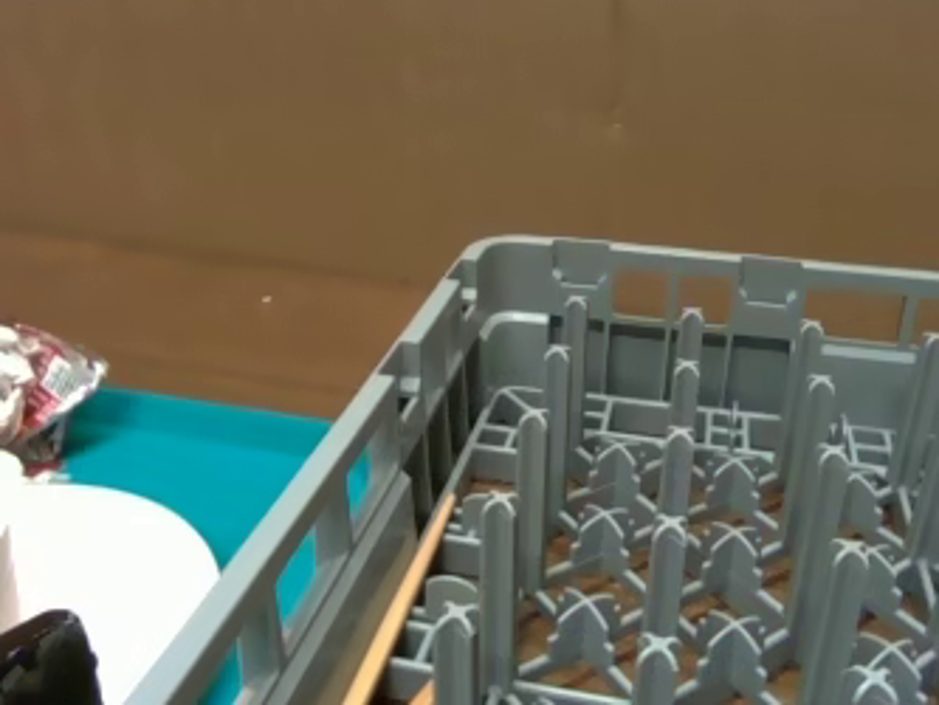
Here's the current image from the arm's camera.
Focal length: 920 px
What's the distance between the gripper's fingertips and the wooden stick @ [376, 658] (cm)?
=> I'd put it at 22.9cm.
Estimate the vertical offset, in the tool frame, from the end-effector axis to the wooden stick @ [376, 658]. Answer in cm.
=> You'd move 15.5cm down.
